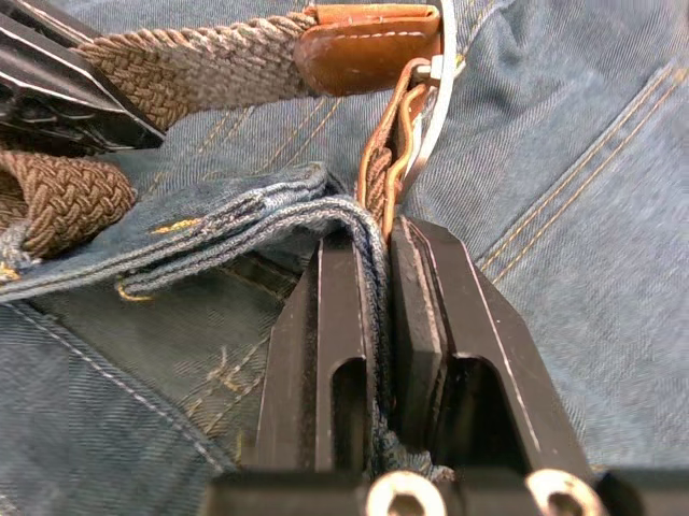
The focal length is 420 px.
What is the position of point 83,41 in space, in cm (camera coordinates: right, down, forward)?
(-7.8, -6.4, 12.7)

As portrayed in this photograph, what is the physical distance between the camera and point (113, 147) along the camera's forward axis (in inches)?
5.54

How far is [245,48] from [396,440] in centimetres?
10.9

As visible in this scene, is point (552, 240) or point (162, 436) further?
point (552, 240)

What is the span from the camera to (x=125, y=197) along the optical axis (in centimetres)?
14.2

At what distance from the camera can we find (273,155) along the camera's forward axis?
18.1 cm

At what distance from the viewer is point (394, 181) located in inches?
3.39

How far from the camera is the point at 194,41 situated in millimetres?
123

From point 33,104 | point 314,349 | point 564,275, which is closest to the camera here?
point 314,349

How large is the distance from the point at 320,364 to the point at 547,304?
0.116 m

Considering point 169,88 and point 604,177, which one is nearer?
point 169,88

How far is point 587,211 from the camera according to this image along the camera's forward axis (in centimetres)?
16.7

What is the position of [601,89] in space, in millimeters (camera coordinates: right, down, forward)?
(126, -80, 205)

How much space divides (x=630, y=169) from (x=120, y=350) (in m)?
0.210

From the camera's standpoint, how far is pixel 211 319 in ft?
0.437

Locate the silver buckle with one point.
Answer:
(431, 118)

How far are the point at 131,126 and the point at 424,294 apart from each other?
0.376 feet

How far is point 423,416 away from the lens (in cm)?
6.5
